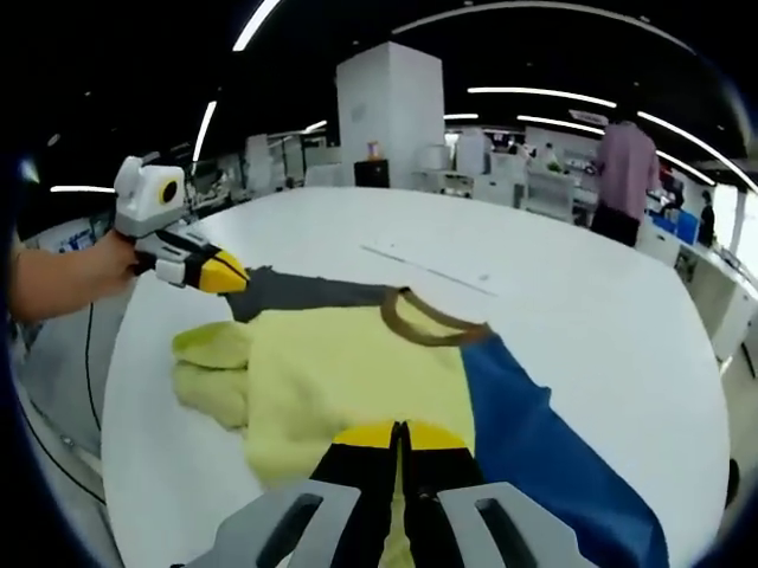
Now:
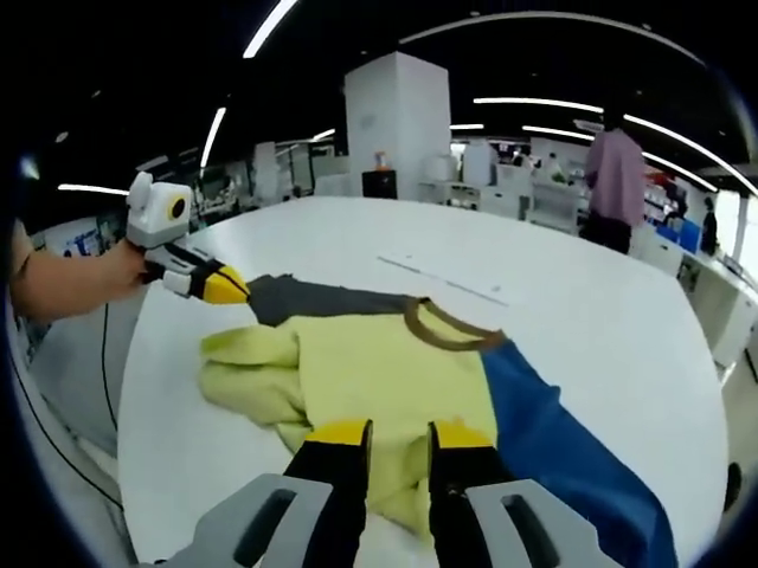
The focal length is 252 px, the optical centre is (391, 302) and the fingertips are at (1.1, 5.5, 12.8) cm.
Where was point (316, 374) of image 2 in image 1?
[288, 372]
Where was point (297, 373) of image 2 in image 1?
[264, 372]
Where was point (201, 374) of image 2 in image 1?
[174, 374]
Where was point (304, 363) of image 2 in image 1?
[275, 361]
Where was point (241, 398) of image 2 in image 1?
[209, 399]
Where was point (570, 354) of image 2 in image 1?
[562, 349]
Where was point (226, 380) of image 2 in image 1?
[197, 380]
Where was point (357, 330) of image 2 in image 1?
[332, 324]
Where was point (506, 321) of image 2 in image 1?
[494, 315]
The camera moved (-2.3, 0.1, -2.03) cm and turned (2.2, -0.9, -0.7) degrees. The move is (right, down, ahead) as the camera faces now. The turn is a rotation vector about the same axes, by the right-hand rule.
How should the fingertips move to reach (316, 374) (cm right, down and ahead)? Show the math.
In image 1: (288, 372)
Lens distortion: too large to triangulate
Depth by eye ≈ 21.5 cm
Right of the camera ≈ -6.8 cm
Down from the camera ≈ 6.5 cm
Offset = (right, down, depth) - fingertips = (-6.8, 6.5, 21.5) - (1.1, 5.5, 12.8) = (-7.9, 1.0, 8.7) cm
Between the fingers? no
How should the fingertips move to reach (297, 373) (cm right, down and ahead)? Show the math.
In image 1: (264, 372)
Lens distortion: too large to triangulate
Depth by eye ≈ 21.8 cm
Right of the camera ≈ -8.8 cm
Down from the camera ≈ 6.7 cm
Offset = (right, down, depth) - fingertips = (-8.8, 6.7, 21.8) - (1.1, 5.5, 12.8) = (-9.9, 1.2, 9.0) cm
Between the fingers? no
